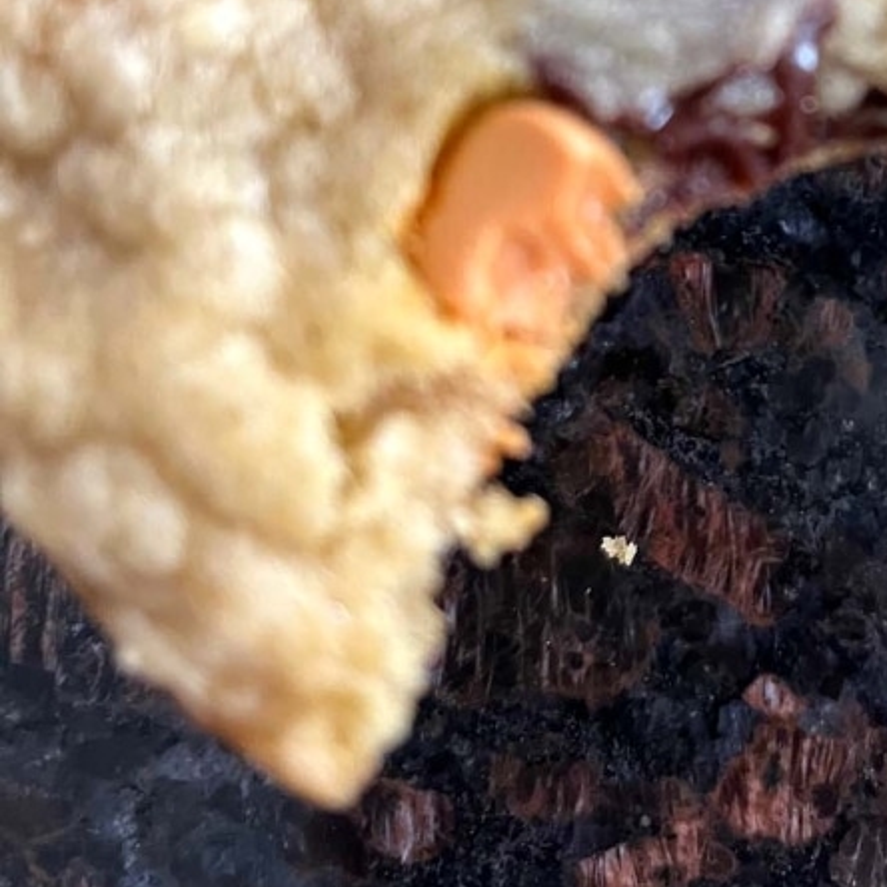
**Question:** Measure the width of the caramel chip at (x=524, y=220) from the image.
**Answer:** 1.0 centimetres

